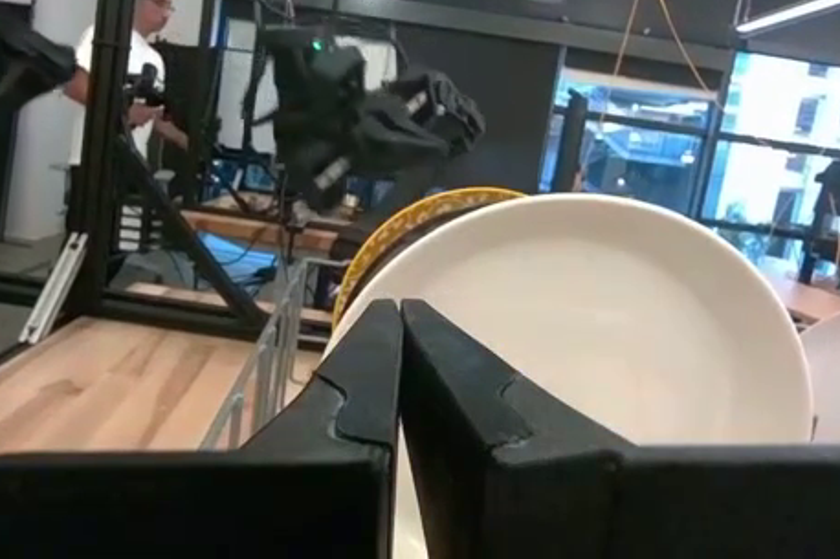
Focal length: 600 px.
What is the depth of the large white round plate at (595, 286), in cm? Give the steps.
Actual size ~ 18.4 cm
Edges: (404, 251), (807, 374)
Size in the image = sqrt((807 - 404)**2 + (374 - 251)**2) = 421 px
Depth = focal length * actual size / size in the image = 600 * 18.4 / 421 = 26.2 cm
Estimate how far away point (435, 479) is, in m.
0.08
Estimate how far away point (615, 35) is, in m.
4.53
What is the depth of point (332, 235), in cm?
200.7
